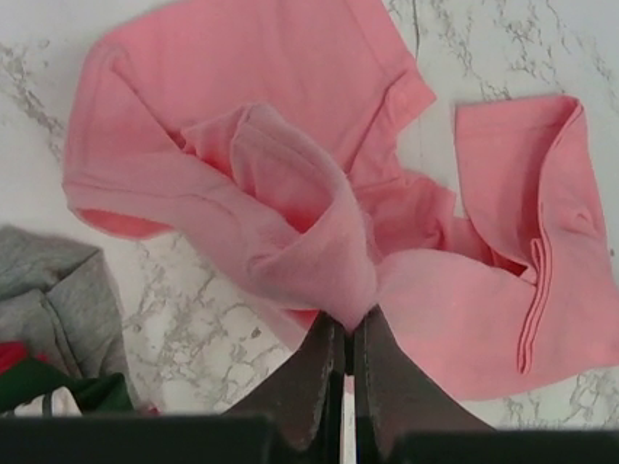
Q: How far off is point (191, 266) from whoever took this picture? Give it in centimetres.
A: 36.7 cm
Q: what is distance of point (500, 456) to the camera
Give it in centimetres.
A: 3.2 cm
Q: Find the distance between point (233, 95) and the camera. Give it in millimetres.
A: 370 mm
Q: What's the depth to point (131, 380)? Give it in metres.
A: 0.359 m
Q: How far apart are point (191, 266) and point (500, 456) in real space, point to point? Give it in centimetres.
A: 34.6 cm
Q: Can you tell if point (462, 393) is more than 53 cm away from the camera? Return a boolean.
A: False
